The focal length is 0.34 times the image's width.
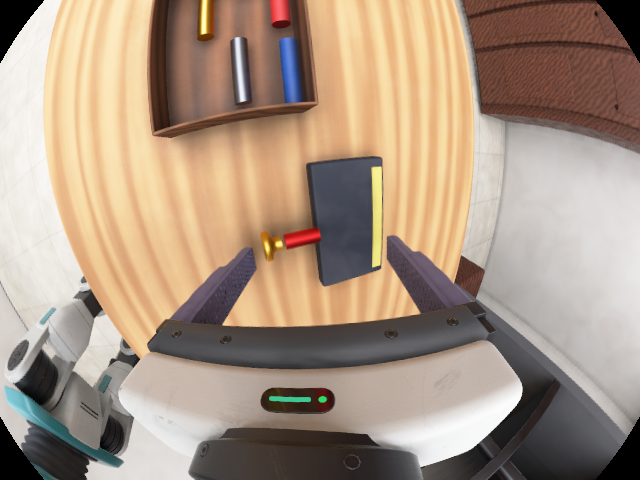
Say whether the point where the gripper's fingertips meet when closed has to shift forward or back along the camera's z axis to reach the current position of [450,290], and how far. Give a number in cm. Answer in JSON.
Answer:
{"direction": "back", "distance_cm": 10.7}

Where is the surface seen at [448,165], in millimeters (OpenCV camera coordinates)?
(185, -107, 268)

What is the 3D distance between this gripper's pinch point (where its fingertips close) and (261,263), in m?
0.070

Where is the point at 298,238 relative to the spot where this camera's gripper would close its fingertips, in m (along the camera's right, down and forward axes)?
(-0.020, -0.014, -0.001)

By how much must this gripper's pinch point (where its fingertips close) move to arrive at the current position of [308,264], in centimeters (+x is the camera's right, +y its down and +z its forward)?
(-1.3, 1.6, 4.7)

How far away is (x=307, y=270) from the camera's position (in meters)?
0.257

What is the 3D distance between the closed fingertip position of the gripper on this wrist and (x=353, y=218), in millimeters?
54

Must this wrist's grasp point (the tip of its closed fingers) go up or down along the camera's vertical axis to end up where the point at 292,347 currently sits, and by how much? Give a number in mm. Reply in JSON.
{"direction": "down", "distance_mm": 22}

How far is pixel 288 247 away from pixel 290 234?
1.3 cm

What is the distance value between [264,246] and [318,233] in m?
0.053

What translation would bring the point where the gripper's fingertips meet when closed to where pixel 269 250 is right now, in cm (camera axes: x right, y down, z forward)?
(-4.5, -0.3, -1.4)

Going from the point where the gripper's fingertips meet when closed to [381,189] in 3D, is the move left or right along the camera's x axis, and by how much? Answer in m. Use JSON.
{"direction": "right", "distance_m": 0.066}

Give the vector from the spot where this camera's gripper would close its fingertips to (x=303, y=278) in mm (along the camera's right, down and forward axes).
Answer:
(-19, 33, 52)

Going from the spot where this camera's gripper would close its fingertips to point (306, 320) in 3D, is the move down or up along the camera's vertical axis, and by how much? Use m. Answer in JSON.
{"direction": "down", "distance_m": 0.098}

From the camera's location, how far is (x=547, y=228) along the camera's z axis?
3.587ft

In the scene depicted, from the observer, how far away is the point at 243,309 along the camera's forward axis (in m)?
0.250

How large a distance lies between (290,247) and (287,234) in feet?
0.042

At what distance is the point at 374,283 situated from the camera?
11.94 inches

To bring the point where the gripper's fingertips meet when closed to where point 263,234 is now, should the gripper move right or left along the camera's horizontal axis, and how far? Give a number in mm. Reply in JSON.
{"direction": "left", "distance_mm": 52}

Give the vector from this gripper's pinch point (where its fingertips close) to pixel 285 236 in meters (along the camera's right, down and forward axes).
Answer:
(-0.032, -0.016, -0.002)
